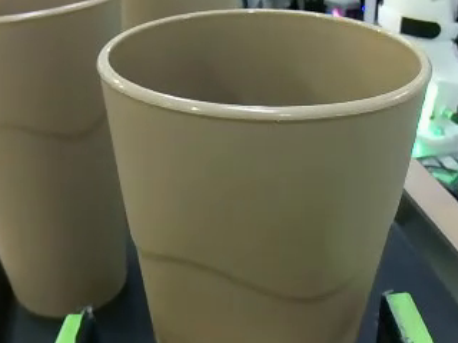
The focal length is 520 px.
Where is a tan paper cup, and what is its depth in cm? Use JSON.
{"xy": [262, 123], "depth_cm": 9.8}
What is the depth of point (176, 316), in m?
0.138
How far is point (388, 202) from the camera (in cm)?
12.0
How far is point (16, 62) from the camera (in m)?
0.182
